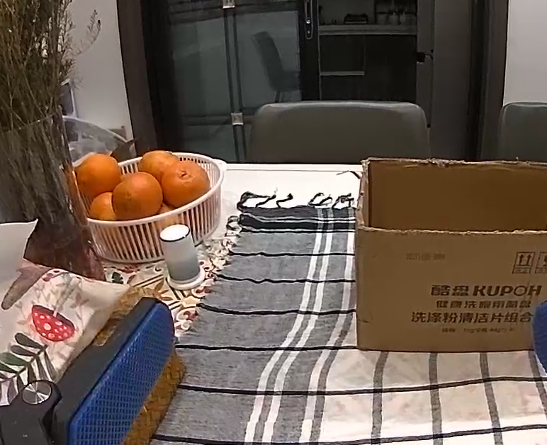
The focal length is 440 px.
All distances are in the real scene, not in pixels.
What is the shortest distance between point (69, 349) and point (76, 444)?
0.851 ft

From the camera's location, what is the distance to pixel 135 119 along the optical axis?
1.86 metres

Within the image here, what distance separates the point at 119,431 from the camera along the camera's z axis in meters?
0.09

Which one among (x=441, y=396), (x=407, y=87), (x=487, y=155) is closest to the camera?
(x=441, y=396)

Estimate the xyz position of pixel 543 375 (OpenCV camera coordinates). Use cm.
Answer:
(25.3, 15.8, 34.8)

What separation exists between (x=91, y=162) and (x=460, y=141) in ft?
5.32

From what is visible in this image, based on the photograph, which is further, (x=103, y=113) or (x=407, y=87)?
(x=407, y=87)

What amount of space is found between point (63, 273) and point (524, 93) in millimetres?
1649

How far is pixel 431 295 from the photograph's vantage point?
367mm

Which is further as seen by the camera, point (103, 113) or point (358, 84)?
point (358, 84)

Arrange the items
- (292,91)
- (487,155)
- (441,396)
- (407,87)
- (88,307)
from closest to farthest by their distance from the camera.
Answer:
(88,307)
(441,396)
(487,155)
(292,91)
(407,87)

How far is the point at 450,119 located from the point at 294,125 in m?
1.17

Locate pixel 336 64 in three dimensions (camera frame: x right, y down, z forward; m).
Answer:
(0.502, -1.301, 3.412)

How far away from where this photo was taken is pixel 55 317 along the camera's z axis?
0.986ft

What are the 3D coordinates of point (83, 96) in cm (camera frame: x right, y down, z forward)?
(-90.7, -55.6, 184.6)

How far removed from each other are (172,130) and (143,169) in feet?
4.58

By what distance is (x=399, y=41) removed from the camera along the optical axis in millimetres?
3196

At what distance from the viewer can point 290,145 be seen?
894mm

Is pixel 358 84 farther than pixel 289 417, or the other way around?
pixel 358 84

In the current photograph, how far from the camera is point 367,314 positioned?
398 millimetres

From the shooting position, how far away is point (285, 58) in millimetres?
1683

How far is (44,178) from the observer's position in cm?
44.9

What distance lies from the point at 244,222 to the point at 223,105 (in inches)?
50.51
